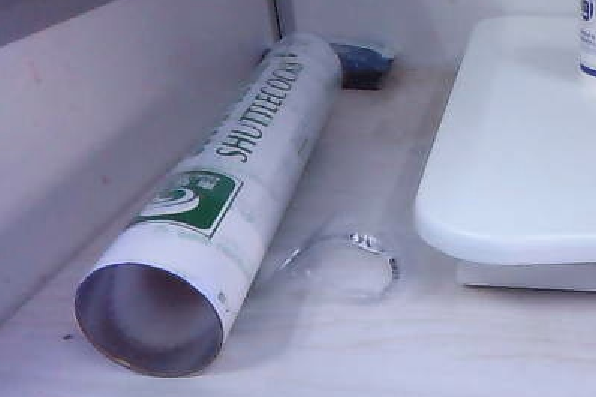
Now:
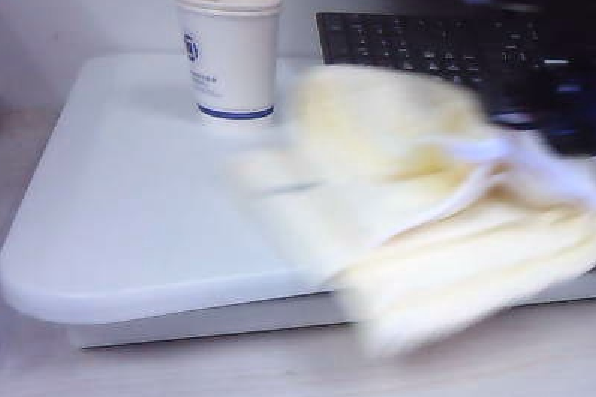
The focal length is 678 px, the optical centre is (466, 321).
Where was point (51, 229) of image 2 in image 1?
[457, 174]
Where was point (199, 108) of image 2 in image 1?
[582, 68]
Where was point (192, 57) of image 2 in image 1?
[586, 17]
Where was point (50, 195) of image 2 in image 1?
[454, 143]
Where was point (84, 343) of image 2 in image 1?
[467, 281]
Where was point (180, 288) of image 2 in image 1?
[566, 240]
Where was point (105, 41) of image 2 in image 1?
[494, 5]
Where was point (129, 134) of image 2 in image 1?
[517, 91]
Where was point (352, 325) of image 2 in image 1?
out of view
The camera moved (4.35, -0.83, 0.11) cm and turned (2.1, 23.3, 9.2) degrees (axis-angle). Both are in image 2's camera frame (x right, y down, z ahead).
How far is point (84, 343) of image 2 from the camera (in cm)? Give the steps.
In image 1: (467, 281)
Lens distortion: small
Corrected for the turn = (467, 281) rotated by (-2.1, -23.3, -9.2) degrees = (171, 328)
Disparity in x = 171 - 84 = 87 px
Pixels from centre = 171 - 466 = -295 px
Depth = (focal length * move right - pixels from centre * move ahead) / disparity = (678 * 4.35 - (-295) * 0.11) / 87 = (2949.3 - (-32.45)) / 87 = 2981.75 / 87 = 34.3 cm
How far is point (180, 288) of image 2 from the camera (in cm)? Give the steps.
In image 1: (566, 240)
Lens distortion: small
Corrected for the turn = (566, 240) rotated by (-2.1, -23.3, -9.2) degrees = (274, 271)
Disparity in x = 274 - 180 = 94 px
Pixels from centre = 274 - 466 = -192 px
Depth = (focal length * move right - pixels from centre * move ahead) / disparity = (678 * 4.35 - (-192) * 0.11) / 94 = (2949.3 - (-21.12)) / 94 = 2970.42 / 94 = 31.6 cm
